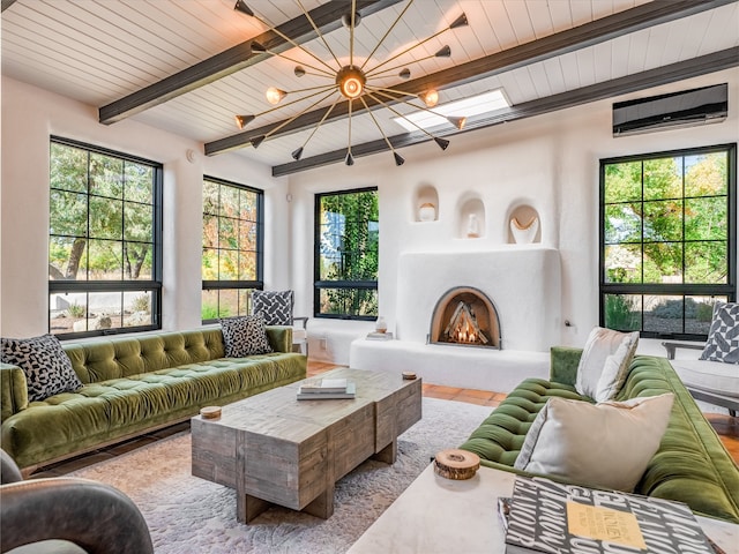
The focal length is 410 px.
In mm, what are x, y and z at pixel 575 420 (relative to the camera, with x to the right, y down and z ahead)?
(552, 385, 1109)

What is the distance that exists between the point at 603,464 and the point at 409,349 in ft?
12.2

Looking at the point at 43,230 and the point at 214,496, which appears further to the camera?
the point at 43,230

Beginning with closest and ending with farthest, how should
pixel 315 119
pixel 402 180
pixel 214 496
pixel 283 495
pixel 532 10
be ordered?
1. pixel 283 495
2. pixel 214 496
3. pixel 532 10
4. pixel 315 119
5. pixel 402 180

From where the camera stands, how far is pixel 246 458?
1.92m

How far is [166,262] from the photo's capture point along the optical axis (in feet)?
15.2

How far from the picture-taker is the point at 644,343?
4.18 meters

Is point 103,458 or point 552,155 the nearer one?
point 103,458

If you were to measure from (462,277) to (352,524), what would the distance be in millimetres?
3294

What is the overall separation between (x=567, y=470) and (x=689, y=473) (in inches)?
11.5

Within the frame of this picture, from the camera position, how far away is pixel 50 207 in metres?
3.69

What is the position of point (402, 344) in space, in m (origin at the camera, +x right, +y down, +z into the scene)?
(0.39, 0.81, 4.96)

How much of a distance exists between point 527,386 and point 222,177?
4.37m

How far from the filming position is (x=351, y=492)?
2240mm

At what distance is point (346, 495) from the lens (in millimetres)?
2201

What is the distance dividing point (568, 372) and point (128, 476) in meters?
2.96

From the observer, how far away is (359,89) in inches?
98.2

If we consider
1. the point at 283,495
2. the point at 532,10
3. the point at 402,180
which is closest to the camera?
the point at 283,495

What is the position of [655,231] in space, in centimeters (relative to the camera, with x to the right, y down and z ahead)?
(291, -46, 422)

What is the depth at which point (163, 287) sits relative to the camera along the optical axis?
4.64 meters

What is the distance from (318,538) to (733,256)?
4.38 metres

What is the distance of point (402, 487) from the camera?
229 cm

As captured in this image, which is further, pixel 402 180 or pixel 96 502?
pixel 402 180
